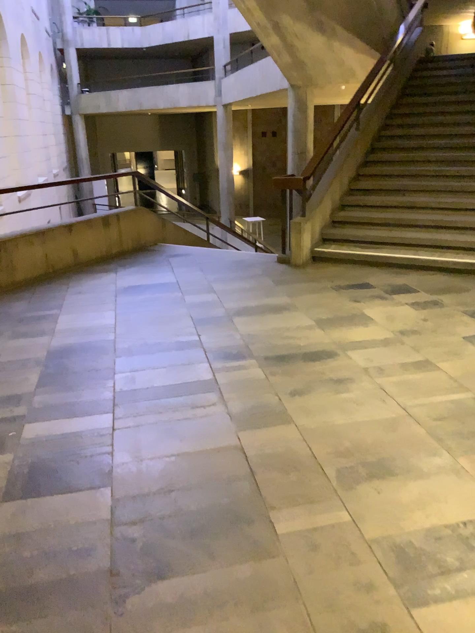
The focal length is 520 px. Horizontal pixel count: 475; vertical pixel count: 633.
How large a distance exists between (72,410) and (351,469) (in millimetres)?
1512

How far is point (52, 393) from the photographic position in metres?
3.04

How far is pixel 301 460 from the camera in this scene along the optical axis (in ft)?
7.81

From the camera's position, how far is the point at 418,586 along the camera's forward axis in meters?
1.70

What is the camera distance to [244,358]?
3.43 m

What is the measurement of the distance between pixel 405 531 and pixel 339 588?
0.38 meters

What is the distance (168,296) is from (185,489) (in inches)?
106

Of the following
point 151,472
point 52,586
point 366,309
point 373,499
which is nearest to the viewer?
point 52,586

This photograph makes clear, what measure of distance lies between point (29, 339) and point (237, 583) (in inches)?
106

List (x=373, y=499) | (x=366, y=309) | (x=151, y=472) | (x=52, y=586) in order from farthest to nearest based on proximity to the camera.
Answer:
(x=366, y=309)
(x=151, y=472)
(x=373, y=499)
(x=52, y=586)

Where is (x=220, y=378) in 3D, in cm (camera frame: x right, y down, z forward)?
(-10, 42, 318)

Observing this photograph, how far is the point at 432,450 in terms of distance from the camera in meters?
2.42

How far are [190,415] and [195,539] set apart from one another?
90 cm

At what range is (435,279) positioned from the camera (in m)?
4.96

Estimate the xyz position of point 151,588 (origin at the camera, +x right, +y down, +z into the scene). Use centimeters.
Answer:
(-28, 92, 174)

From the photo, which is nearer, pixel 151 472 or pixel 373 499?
pixel 373 499

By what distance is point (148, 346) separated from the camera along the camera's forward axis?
145 inches

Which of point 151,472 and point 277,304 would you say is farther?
point 277,304

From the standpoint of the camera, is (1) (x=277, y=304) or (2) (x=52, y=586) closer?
(2) (x=52, y=586)

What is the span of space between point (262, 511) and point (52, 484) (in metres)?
0.92

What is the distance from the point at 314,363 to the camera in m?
3.33

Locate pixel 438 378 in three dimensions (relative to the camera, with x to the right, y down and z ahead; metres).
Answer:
(1.18, 0.40, 3.08)

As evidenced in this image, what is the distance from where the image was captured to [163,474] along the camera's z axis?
7.58 feet
